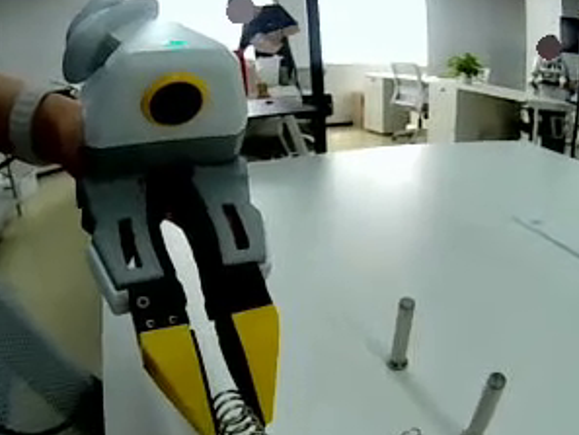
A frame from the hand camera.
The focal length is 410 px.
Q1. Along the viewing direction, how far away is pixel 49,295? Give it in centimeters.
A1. 182

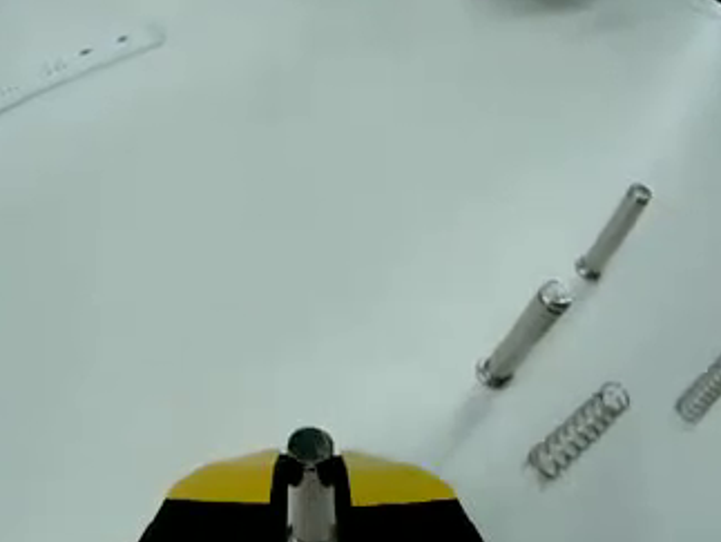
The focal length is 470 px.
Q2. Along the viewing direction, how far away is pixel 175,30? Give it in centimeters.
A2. 35

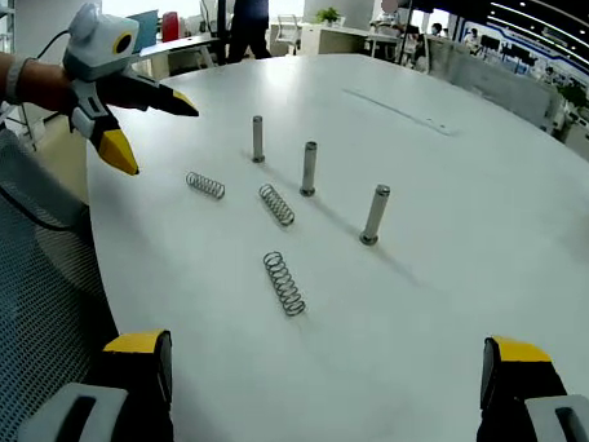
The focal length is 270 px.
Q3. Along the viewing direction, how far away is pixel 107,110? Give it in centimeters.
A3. 20

